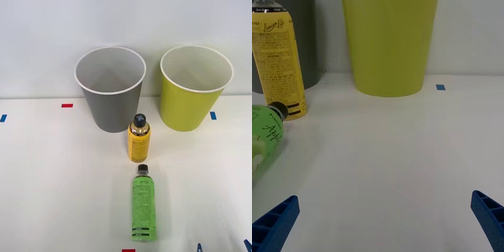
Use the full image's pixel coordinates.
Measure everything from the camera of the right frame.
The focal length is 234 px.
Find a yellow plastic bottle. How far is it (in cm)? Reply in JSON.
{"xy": [274, 42], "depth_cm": 32.8}
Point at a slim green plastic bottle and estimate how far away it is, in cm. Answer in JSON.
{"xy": [259, 135], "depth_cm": 26.0}
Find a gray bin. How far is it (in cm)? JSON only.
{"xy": [305, 25], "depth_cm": 46.5}
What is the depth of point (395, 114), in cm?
41.8
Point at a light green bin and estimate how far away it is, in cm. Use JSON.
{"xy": [390, 31], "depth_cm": 41.2}
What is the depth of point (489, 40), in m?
0.578
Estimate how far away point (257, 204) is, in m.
0.235
